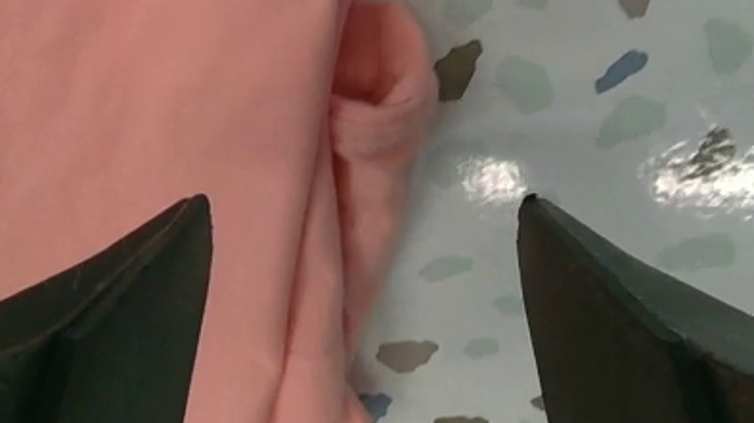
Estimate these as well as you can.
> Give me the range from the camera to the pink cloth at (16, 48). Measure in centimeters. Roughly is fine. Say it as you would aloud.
Twenty-two centimetres
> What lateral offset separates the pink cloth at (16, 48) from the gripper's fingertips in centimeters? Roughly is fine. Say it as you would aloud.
Left by ten centimetres
